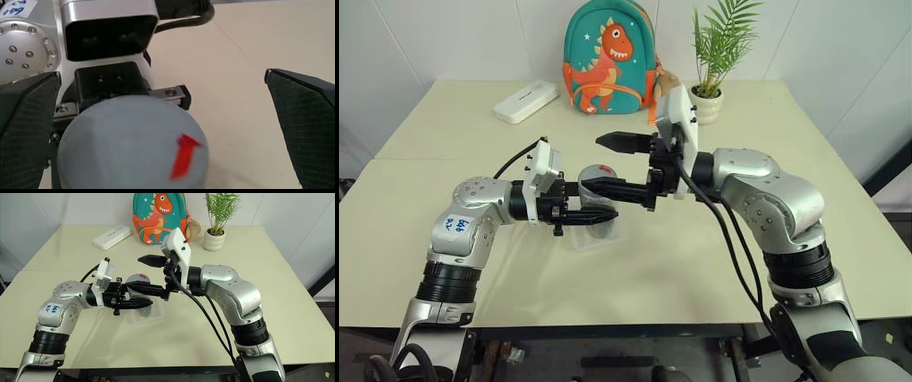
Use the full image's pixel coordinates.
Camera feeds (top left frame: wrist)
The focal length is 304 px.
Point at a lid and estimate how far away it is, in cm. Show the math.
Pixel: (129, 150)
Edges: (58, 162), (206, 162)
Span in the image = 206 - 58 = 148 px
Actual span ≈ 4.3 cm
Distance = focal length * actual span / span in the image = 304 * 4.3 / 148 = 8.8 cm
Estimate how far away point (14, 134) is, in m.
0.066
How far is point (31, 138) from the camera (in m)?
0.076
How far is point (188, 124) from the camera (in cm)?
9.4
